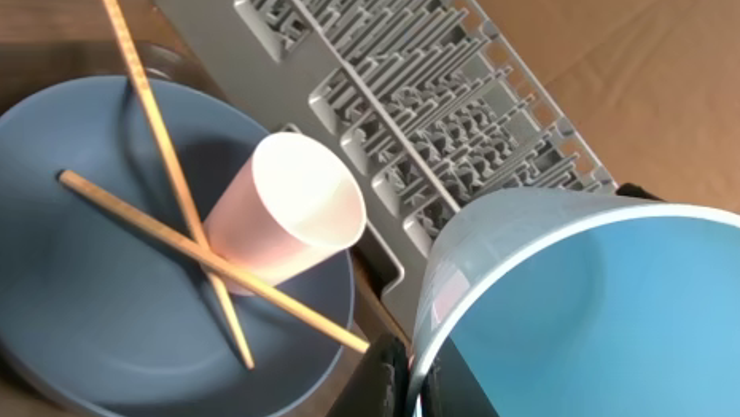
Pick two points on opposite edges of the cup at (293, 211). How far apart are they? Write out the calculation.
True size: about 8.5 cm
Opposite edges: (250, 271), (334, 155)
Size in pixels = sqrt((334 - 250)^2 + (271 - 155)^2) = 143 px
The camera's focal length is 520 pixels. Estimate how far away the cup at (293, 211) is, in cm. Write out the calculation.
Distance = focal length * true size / size in pixels = 520 * 8.5 / 143 = 30.9 cm
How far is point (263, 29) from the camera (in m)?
0.40
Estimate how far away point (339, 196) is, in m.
0.32
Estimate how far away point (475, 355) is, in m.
0.15
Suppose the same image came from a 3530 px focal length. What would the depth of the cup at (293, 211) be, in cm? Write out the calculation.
Distance = focal length * true size / size in pixels = 3530 * 8.5 / 143 = 209.8 cm
